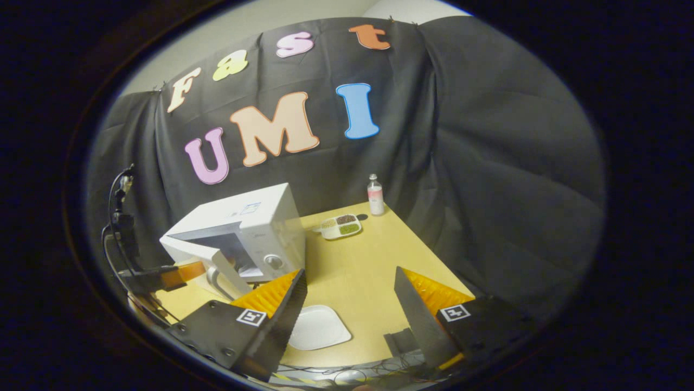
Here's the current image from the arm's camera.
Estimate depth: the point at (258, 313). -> It's about 6.3 centimeters away.
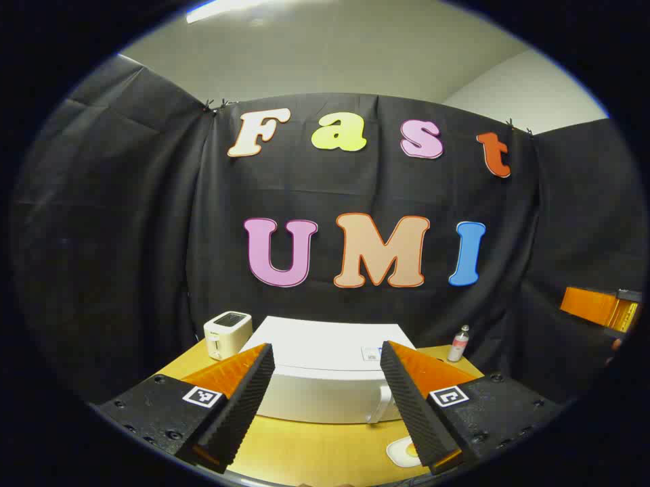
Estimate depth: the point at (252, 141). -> It's about 86.3 centimeters away.
